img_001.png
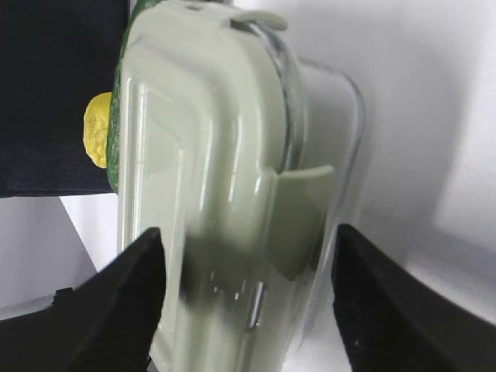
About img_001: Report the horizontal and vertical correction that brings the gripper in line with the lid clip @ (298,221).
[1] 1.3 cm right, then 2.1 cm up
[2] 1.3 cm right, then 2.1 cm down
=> 1
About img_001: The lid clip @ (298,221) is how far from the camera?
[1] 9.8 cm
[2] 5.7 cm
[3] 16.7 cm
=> 1
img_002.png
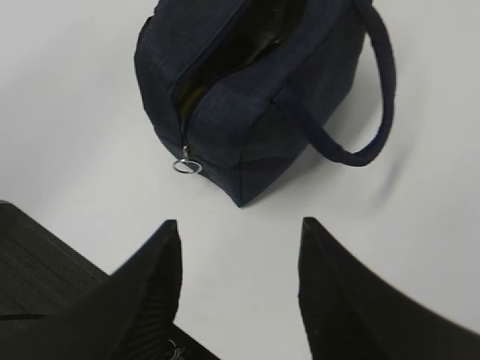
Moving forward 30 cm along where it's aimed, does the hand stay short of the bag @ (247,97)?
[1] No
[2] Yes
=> 1
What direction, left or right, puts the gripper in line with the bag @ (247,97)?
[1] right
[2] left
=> 1
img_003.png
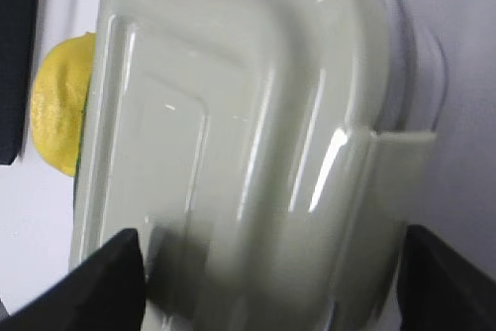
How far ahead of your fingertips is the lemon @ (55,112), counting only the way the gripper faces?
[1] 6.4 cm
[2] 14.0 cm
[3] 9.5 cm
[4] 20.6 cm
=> 3
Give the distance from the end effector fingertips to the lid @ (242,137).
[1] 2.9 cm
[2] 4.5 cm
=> 2
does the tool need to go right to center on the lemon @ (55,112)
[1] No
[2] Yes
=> 1
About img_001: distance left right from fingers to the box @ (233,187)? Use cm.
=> 0.3 cm left
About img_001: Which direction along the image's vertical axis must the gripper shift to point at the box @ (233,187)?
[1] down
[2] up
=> 2
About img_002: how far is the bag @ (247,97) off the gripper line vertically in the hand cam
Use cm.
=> 0.8 cm up
